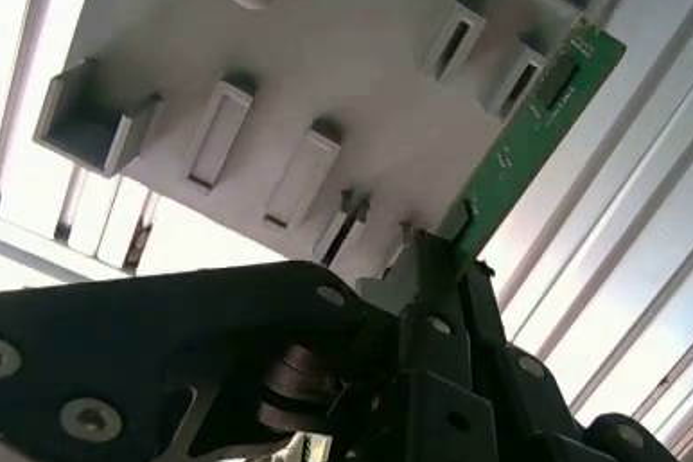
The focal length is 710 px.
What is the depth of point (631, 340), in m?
0.421
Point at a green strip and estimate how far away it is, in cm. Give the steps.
Pixel: (587, 56)
Opposite edges: (453, 243), (604, 33)
Size in pixels = √((604 - 453)² + (243 - 33)²) = 259 px
Actual size ≈ 5.5 cm
Distance = focal length · actual size / size in pixels = 710 · 5.5 / 259 = 15.1 cm
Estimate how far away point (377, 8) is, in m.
0.326
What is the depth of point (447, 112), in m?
0.349
